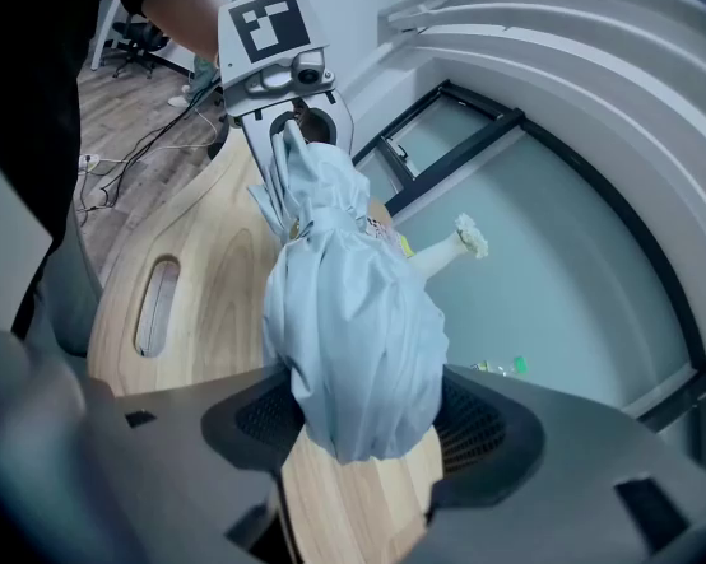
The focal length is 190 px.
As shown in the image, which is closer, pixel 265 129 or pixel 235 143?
pixel 265 129

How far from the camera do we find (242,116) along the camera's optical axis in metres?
0.129

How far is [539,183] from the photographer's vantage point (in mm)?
657

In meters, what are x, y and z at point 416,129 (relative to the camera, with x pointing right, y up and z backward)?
(0.535, 1.360, -1.350)

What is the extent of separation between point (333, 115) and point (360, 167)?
1879mm

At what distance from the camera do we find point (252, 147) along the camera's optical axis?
5.52 inches

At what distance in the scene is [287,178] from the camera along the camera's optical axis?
0.131 metres

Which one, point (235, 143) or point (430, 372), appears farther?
point (235, 143)

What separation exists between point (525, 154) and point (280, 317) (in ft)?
4.618

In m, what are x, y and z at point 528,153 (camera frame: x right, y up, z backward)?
(0.994, 0.740, -0.697)

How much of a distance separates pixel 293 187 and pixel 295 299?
0.094 meters

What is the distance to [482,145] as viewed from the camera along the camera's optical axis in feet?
2.804

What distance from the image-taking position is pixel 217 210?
26.8 cm

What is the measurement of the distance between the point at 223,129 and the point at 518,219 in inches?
97.96

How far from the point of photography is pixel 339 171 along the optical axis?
135 millimetres

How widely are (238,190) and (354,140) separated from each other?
68.91 inches

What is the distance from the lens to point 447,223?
103.5 cm

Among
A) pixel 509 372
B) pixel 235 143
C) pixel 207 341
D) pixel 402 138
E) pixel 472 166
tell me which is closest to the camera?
pixel 207 341

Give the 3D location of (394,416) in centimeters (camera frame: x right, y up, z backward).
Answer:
(1.5, -5.2, -6.4)

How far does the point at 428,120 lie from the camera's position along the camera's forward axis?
1.259 m

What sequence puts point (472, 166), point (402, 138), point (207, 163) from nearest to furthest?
1. point (472, 166)
2. point (207, 163)
3. point (402, 138)

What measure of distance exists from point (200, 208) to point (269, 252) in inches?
5.19

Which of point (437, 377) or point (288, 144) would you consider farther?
point (288, 144)
